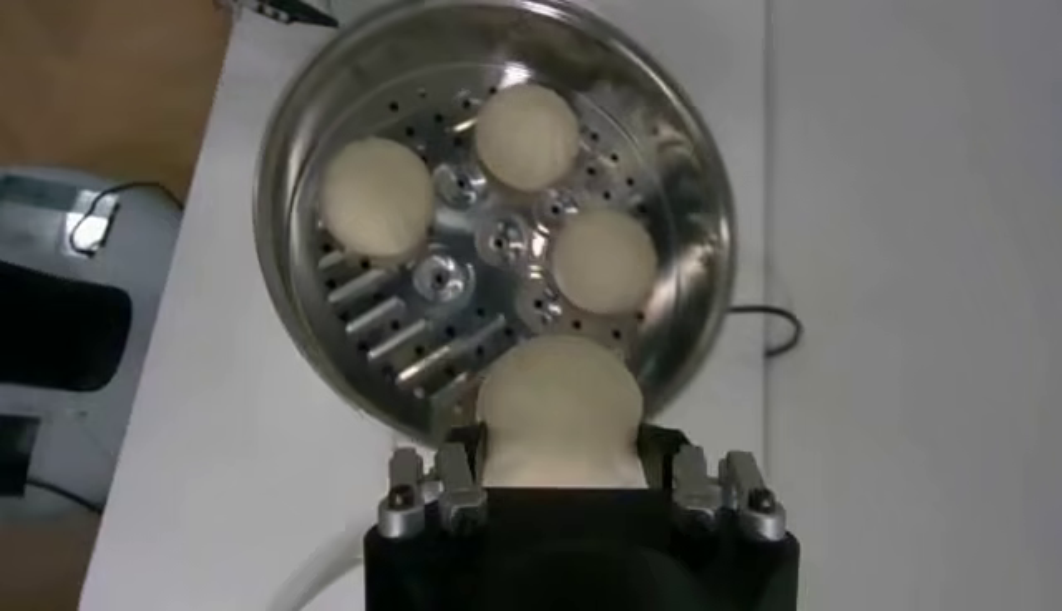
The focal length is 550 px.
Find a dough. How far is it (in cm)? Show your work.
Location: (525, 122)
Opposite edges: (490, 100), (564, 173)
Apparent size = sqrt((564 - 490)**2 + (173 - 100)**2) = 104 px
Real size ~ 7.2 cm
Depth = focal length * real size / apparent size = 550 * 7.2 / 104 = 38.1 cm
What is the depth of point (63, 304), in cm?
83.6
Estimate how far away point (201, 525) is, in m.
0.44
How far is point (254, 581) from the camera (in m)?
0.44
